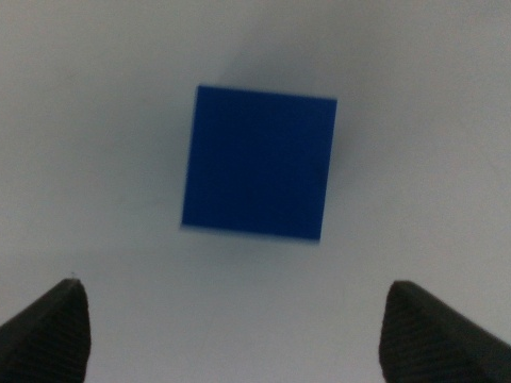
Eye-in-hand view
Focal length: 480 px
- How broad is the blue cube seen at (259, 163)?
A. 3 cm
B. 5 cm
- B.
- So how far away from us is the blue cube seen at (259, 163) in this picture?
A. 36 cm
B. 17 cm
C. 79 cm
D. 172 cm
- B.
